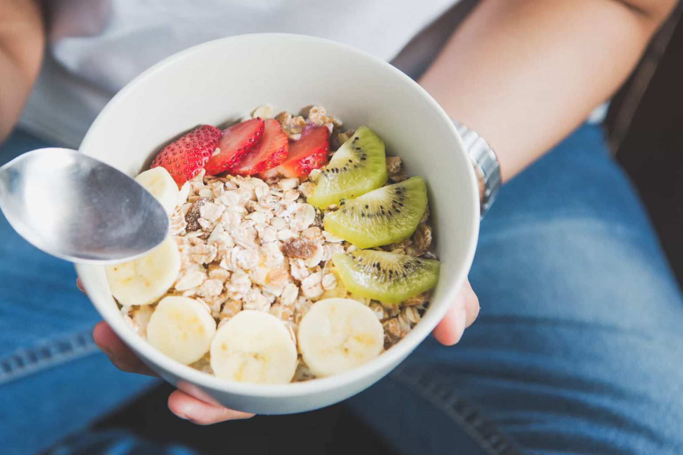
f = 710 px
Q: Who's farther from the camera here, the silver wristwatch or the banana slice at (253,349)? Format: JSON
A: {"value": "silver wristwatch"}
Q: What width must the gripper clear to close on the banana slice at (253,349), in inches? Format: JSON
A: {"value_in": 1.2}
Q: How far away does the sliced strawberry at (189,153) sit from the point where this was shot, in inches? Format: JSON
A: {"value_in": 11.4}
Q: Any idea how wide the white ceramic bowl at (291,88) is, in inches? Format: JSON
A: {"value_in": 5.8}
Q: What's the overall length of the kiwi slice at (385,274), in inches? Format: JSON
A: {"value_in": 1.6}
